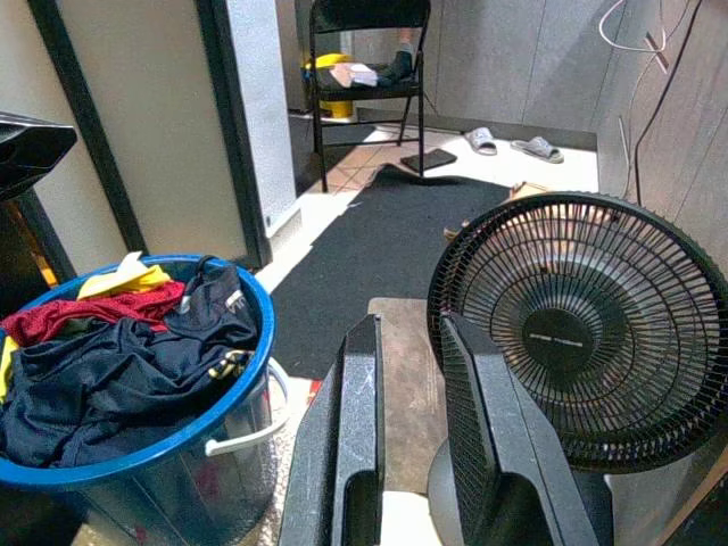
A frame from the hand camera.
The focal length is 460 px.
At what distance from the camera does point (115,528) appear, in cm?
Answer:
Roughly 46.7 centimeters
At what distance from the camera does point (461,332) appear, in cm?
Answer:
Roughly 9.6 centimeters
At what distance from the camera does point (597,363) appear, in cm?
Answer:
Roughly 52.8 centimeters
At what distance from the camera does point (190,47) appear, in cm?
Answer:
Roughly 104.9 centimeters
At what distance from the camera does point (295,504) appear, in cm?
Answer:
Roughly 6.6 centimeters
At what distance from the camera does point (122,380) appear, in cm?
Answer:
Roughly 46.0 centimeters
